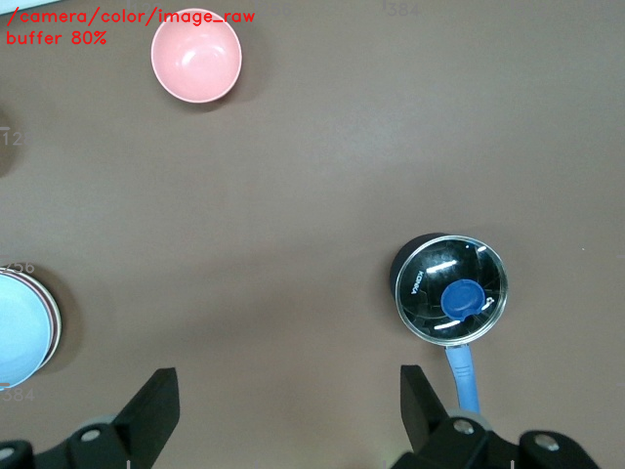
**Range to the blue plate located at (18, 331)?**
Estimated at 64.9 cm.

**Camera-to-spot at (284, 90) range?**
Around 62.5 cm.

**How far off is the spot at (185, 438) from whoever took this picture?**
Looks like 70.8 cm.

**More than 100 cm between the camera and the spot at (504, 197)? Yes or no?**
No

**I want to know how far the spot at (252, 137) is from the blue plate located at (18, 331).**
Straight line: 52.7 cm.

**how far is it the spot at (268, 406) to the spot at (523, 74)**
They're about 72.6 cm apart.

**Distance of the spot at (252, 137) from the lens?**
It's roughly 63.6 cm from the lens.

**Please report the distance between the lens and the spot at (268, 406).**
I'd say 69.6 cm.

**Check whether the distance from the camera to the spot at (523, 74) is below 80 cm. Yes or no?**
Yes

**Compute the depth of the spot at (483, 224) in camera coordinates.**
64.6 cm, roughly.

